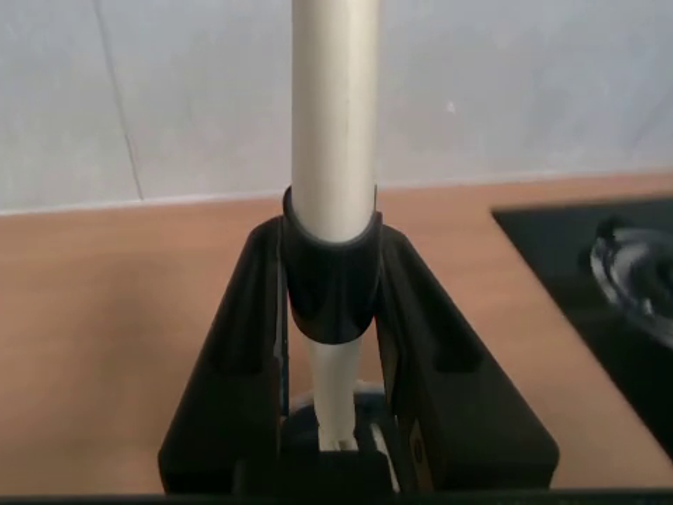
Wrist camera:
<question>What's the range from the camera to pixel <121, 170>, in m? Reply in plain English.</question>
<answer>In camera coordinates, pixel <121, 170> has a depth of 0.605 meters.</answer>
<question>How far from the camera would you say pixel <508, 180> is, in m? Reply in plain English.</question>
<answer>The camera is separated from pixel <508, 180> by 0.814 meters.</answer>
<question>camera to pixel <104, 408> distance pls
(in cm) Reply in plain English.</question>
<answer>The camera is separated from pixel <104, 408> by 41.3 centimeters.</answer>
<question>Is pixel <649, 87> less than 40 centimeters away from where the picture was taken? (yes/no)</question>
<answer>No.</answer>
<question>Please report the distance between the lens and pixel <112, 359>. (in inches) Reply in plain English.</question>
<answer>The range from the camera to pixel <112, 359> is 17.7 inches.</answer>
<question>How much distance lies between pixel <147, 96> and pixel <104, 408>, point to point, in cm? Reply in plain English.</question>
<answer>The straight-line distance between pixel <147, 96> and pixel <104, 408> is 36.7 centimeters.</answer>
